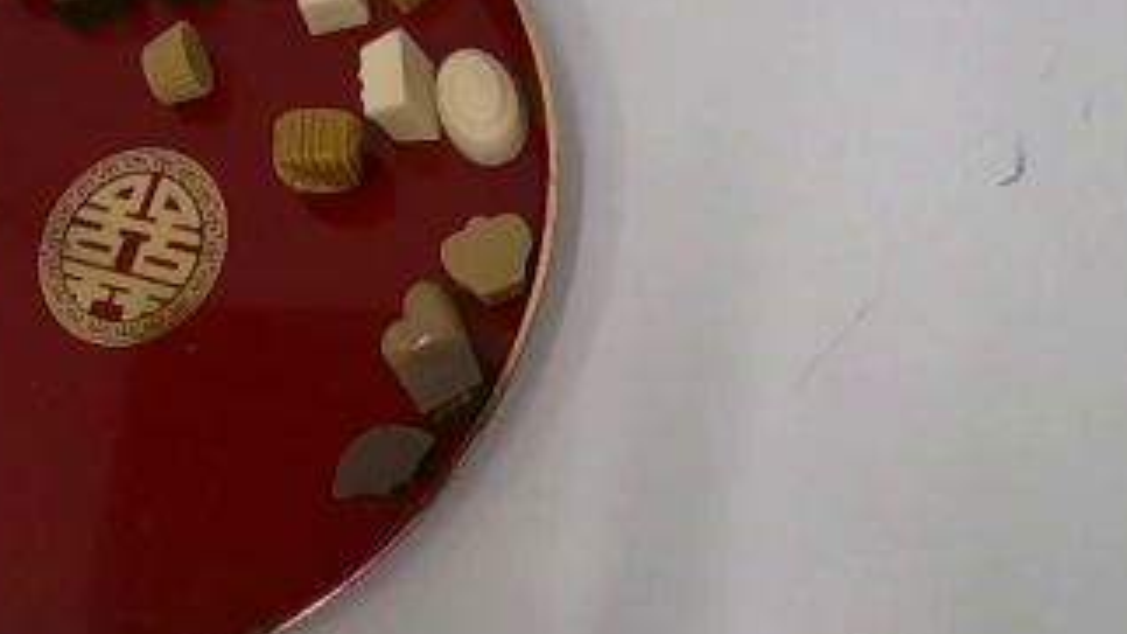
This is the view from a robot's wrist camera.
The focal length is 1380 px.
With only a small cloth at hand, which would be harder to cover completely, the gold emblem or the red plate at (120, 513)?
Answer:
the red plate
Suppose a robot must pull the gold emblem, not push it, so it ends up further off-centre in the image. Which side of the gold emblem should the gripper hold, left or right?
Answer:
left
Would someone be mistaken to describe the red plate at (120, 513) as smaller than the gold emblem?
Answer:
yes
